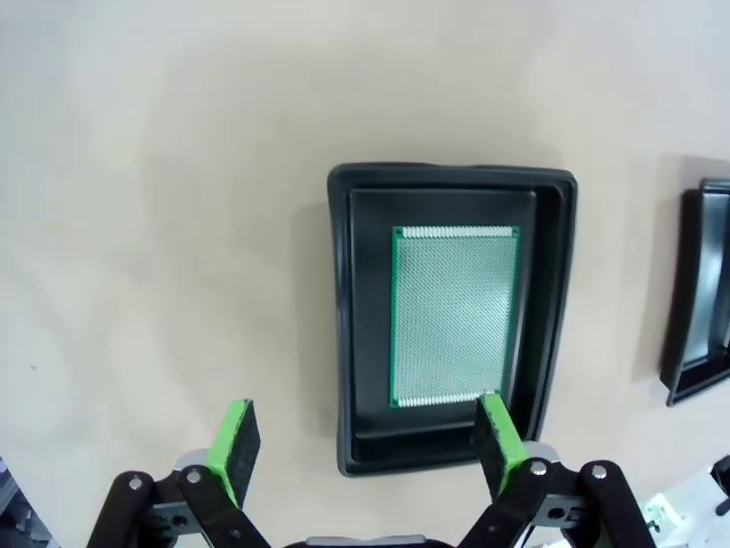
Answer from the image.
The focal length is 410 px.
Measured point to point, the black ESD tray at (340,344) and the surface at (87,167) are 18.5 centimetres apart.
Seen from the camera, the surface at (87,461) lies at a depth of 26.0 centimetres.
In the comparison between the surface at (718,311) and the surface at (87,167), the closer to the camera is the surface at (87,167).
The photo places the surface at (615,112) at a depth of 22.2 centimetres.
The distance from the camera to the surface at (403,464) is 24.8 centimetres.
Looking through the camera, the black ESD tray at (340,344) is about 21.4 centimetres away.
